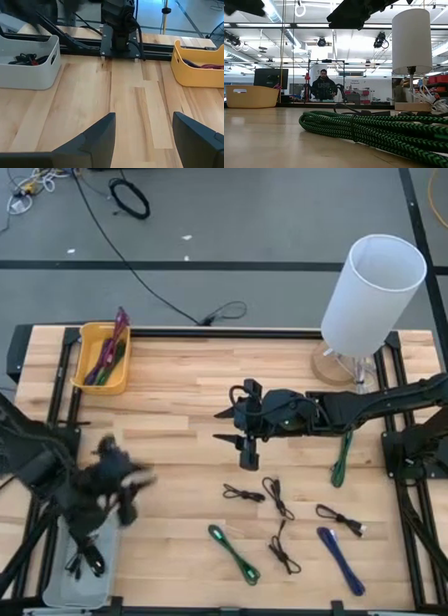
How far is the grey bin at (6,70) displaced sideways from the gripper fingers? Left 27.5 centimetres.
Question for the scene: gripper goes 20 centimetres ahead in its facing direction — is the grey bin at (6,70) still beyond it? Yes.
